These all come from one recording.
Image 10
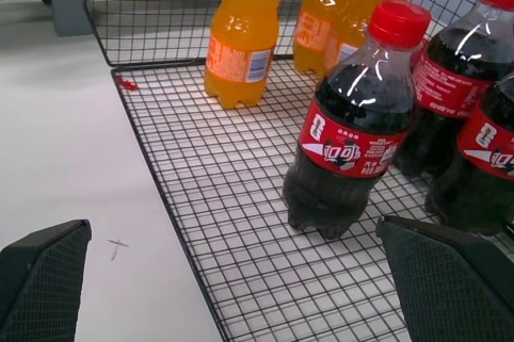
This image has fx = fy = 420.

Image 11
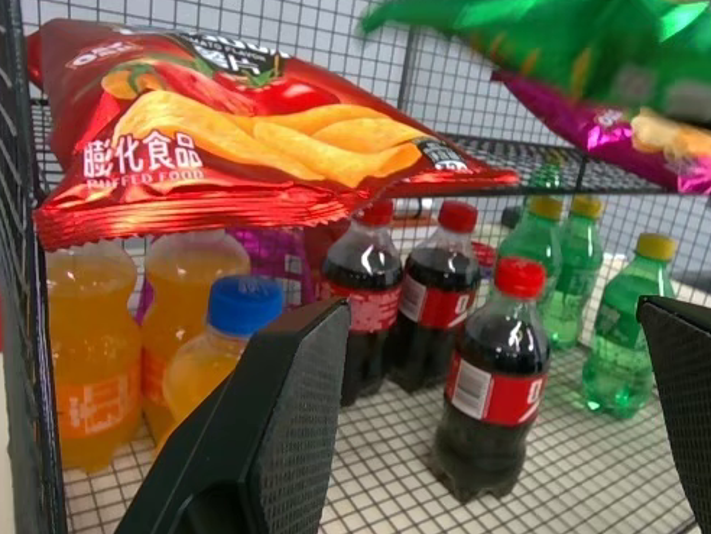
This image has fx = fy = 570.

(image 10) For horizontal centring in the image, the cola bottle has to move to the left.
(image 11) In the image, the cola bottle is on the right.
